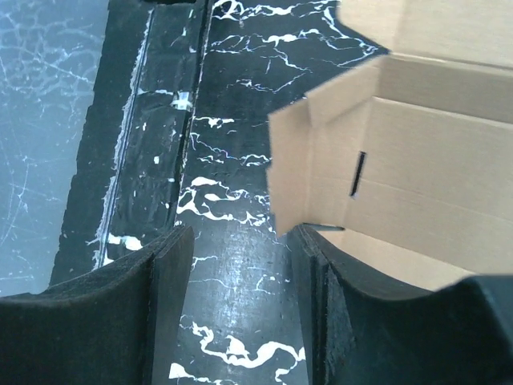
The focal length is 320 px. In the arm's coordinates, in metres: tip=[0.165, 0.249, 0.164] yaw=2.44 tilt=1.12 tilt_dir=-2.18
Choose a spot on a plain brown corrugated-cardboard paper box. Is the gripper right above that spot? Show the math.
Plain brown corrugated-cardboard paper box: at (421, 115)
Spot straight below the gripper: (273, 249)
Error right in the image ≈ 0.089 m
Error up in the image ≈ 0.054 m
Image right, in the arm's axes = (cos(yaw), sin(yaw)) = (cos(2.44), sin(2.44)) = (-0.764, 0.645)
Image up, in the arm's axes = (-sin(yaw), cos(yaw)) = (-0.645, -0.764)
Move = error right * image right + error up * image up = 0.089 * (-0.764, 0.645) + 0.054 * (-0.645, -0.764) = (-0.103, 0.016) m
Goal = tip + move = (0.165, 0.249) + (-0.103, 0.016) = (0.062, 0.265) m
Distance to move = sqrt((-0.103)^2 + 0.016^2) = 0.104 m
Lined up (within 0.02 m)? 0.104 >= 0.02, so no
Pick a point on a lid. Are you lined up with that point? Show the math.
Lid: at (470, 31)
Spot straight below the gripper: (273, 249)
Error right in the image ≈ 0.099 m
Error up in the image ≈ 0.073 m
Image right, in the arm's axes = (cos(yaw), sin(yaw)) = (cos(2.44), sin(2.44)) = (-0.764, 0.645)
Image up, in the arm's axes = (-sin(yaw), cos(yaw)) = (-0.645, -0.764)
Move = error right * image right + error up * image up = 0.099 * (-0.764, 0.645) + 0.073 * (-0.645, -0.764) = (-0.123, 0.008) m
Goal = tip + move = (0.165, 0.249) + (-0.123, 0.008) = (0.042, 0.257) m
Distance to move = sqrt((-0.123)^2 + 0.008^2) = 0.123 m
Lined up (within 0.02 m)? 0.123 >= 0.02, so no
